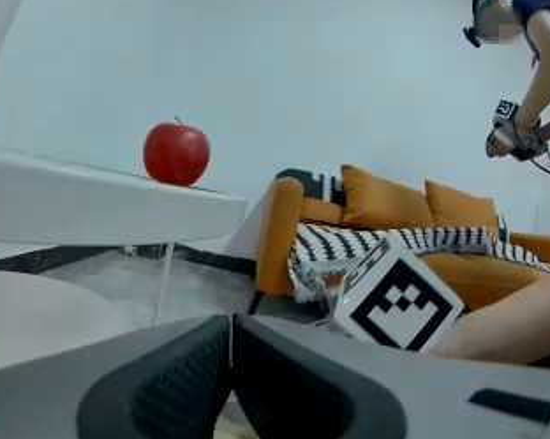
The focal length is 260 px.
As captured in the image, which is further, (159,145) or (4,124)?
(4,124)

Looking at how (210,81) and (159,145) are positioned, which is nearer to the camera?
(159,145)

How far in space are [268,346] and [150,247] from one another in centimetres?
152.6

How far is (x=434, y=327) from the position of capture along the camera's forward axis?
165 mm

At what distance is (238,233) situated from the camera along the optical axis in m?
1.593

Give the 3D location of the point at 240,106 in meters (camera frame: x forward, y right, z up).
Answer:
(1.514, -0.197, 0.685)

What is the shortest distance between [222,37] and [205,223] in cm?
177.0

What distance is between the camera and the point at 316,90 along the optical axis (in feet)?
5.098

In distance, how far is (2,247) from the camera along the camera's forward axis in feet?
1.968

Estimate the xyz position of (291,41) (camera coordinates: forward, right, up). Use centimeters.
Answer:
(150.6, 14.2, 113.9)

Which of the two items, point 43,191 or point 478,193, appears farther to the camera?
point 478,193

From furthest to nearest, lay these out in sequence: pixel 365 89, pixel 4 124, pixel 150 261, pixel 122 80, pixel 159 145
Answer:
1. pixel 365 89
2. pixel 150 261
3. pixel 122 80
4. pixel 4 124
5. pixel 159 145

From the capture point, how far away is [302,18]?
1.498 metres

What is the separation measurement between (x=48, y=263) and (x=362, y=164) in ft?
5.653

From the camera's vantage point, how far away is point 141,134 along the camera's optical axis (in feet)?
4.512

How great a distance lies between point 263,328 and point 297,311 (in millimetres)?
1145

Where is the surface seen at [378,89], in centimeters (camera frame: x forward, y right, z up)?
(159.3, 69.6, 82.6)

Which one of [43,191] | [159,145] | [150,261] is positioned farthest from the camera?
[150,261]

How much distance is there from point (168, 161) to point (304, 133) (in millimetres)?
1409

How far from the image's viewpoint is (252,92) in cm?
151.4

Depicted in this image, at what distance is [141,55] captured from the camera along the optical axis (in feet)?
3.761

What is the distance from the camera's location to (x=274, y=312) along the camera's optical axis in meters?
1.107

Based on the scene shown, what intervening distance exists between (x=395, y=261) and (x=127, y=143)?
142.8 centimetres
